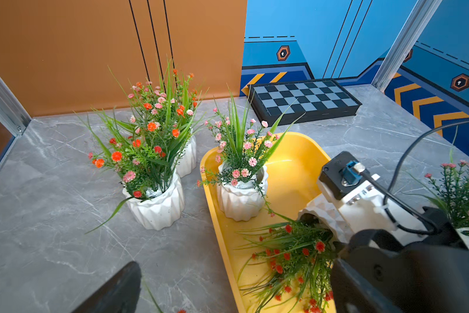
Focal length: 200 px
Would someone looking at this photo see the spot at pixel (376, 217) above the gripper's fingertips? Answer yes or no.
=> Yes.
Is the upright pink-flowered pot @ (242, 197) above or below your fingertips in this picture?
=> Above.
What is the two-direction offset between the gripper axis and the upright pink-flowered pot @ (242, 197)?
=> Right 8 millimeters, down 105 millimeters.
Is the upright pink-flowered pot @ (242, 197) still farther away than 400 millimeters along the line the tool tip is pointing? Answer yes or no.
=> No.
